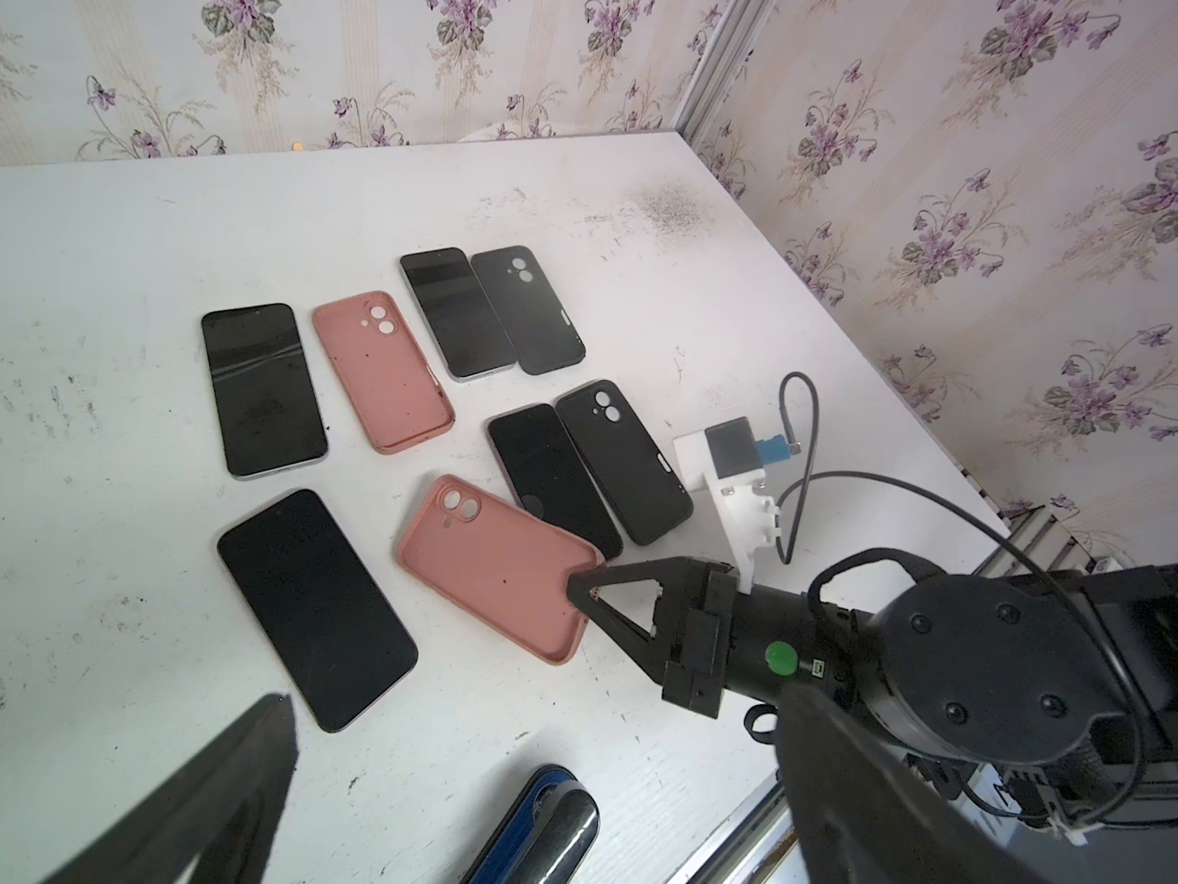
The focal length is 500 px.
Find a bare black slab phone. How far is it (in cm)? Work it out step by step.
Pixel: (316, 608)
Edges: (264, 510), (375, 699)
Size in the image = √((375 − 264)² + (699 − 510)²) = 219 px
Actual size ≈ 14.6 cm
Depth = focal length × actual size ÷ size in the image = 500 × 14.6 ÷ 219 = 33.3 cm
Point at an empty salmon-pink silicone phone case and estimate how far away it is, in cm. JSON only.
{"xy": [493, 566], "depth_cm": 37.5}
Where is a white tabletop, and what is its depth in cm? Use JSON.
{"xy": [72, 229], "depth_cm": 42.4}
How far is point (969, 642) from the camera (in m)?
0.17
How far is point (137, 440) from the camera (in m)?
0.36
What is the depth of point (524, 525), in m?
0.38
